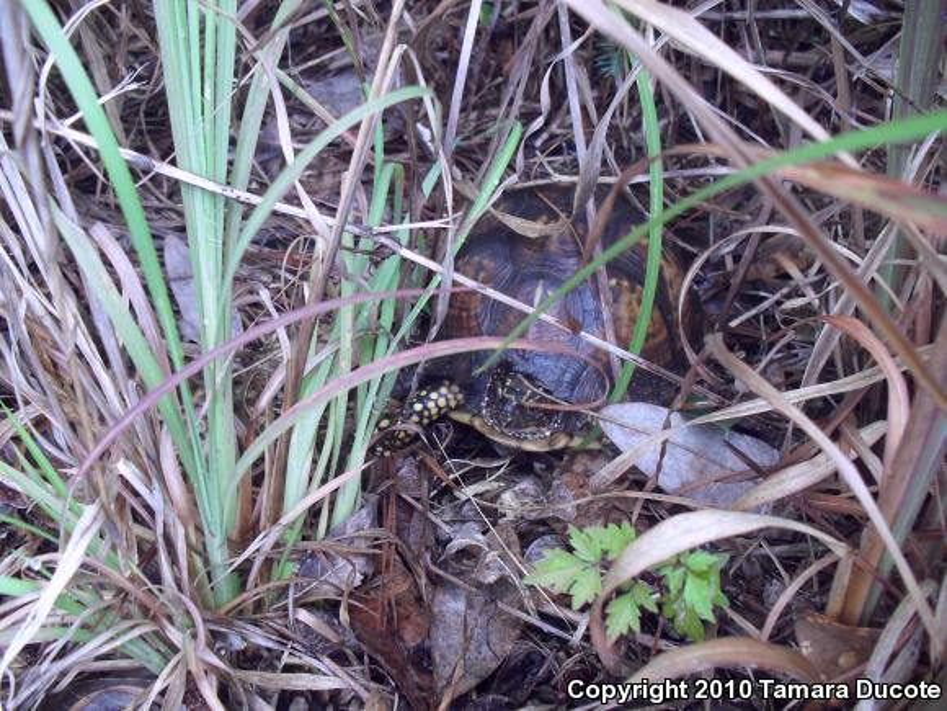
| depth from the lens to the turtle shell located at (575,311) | 60.5 cm |
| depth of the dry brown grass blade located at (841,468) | 40.2 cm |
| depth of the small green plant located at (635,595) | 44.4 cm |
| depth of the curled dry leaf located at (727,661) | 41.7 cm |
